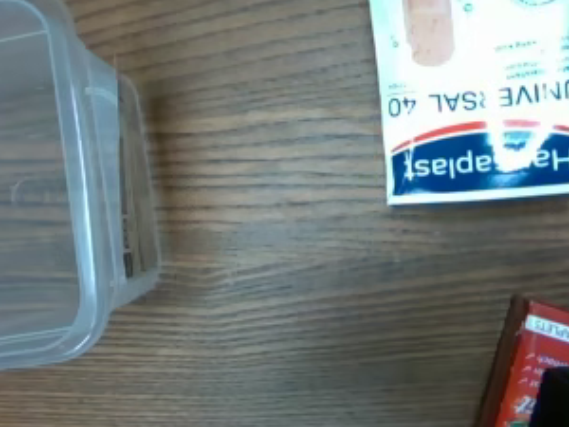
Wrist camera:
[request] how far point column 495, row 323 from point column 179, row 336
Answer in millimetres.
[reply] approximately 145 mm
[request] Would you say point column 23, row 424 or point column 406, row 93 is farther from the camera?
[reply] point column 23, row 424
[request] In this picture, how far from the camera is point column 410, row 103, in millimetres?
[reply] approximately 248 mm
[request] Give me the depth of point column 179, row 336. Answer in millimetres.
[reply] approximately 300 mm
